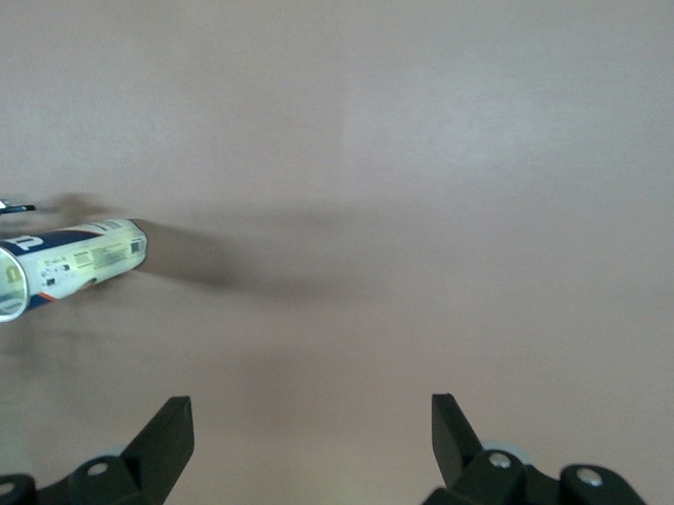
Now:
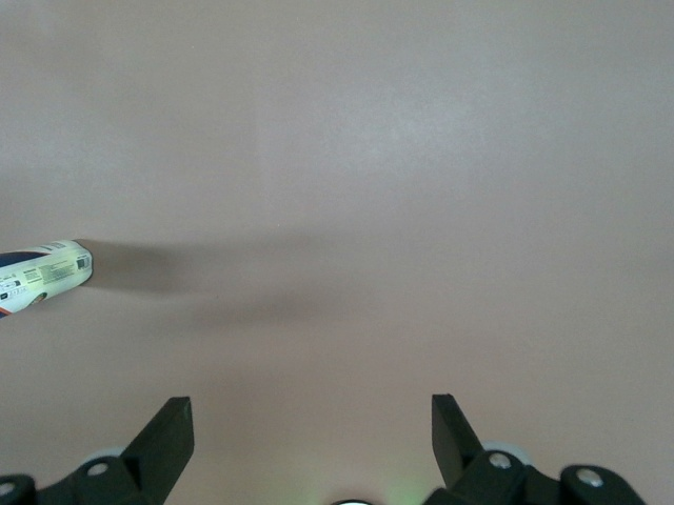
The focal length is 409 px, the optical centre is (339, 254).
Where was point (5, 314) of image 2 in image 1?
[50, 300]
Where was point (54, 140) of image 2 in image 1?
[120, 108]
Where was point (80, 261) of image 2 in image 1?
[134, 244]
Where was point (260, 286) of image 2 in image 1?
[327, 296]
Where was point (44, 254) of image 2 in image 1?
[98, 234]
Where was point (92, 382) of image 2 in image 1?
[134, 373]
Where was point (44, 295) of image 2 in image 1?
[94, 280]
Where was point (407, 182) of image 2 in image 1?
[517, 196]
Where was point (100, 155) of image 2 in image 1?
[167, 129]
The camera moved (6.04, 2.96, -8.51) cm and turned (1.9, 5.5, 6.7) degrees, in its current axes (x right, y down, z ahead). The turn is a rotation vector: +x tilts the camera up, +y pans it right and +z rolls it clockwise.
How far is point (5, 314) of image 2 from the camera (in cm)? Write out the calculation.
Match in image 1: (50, 300)
Lens distortion: small
With the camera's turn undone = (50, 300) rotated by (-1.9, -5.5, -6.7) degrees = (-6, 357)
Disparity in y = 357 - 314 = 43 px
Pixels from centre = 357 - 254 = 103 px
Depth = (focal length * move down - pixels from centre * move ahead) / disparity = (409 * 2.96 - 103 * (-8.51)) / 43 = (1210.64 - (-876.53)) / 43 = 2087.17 / 43 = 48.5 cm
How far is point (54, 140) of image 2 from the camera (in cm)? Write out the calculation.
Match in image 1: (120, 108)
Lens distortion: small
With the camera's turn undone = (120, 108) rotated by (-1.9, -5.5, -6.7) degrees = (53, 145)
Disparity in y = 145 - 140 = 5 px, too small to triangulate
Depth by eye: about 59.2 cm
